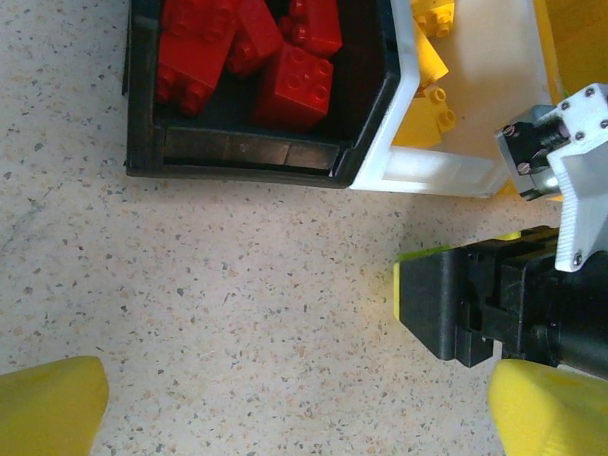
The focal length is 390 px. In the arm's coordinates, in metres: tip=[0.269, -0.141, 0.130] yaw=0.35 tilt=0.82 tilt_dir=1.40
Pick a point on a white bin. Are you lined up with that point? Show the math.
White bin: at (431, 169)
Going straight down, the gripper lands at: (187, 346)
Gap right in the image: about 0.132 m
Gap up in the image: about 0.104 m
Image right, in the arm's axes = (cos(yaw), sin(yaw)) = (cos(0.35), sin(0.35)) = (0.939, 0.343)
Image up, in the arm's axes = (-sin(yaw), cos(yaw)) = (-0.343, 0.939)
Move = gap right * image right + gap up * image up = 0.132 * (0.939, 0.343) + 0.104 * (-0.343, 0.939) = (0.088, 0.143) m
Target = tip + move = (0.269, -0.141) + (0.088, 0.143) = (0.357, 0.002) m
Length of the move = sqrt(0.088^2 + 0.143^2) = 0.168 m
Lined up (within 0.02 m)? 0.168 >= 0.02, so no
